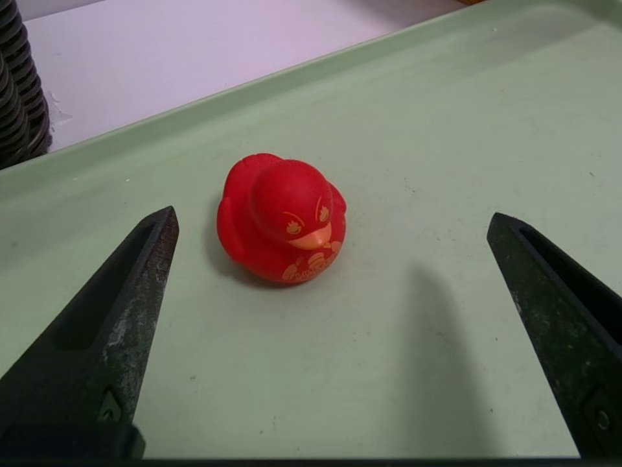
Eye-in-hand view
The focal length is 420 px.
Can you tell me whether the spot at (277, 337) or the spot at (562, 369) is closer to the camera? The spot at (562, 369).
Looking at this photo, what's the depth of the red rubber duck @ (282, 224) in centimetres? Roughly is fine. Approximately 12 centimeters.
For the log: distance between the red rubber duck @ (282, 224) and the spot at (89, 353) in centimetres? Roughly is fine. Approximately 6 centimeters.
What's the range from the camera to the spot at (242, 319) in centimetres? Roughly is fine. Approximately 14 centimeters.
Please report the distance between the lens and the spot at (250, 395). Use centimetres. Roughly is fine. Approximately 13 centimeters.
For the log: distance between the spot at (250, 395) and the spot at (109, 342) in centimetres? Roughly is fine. Approximately 6 centimeters.
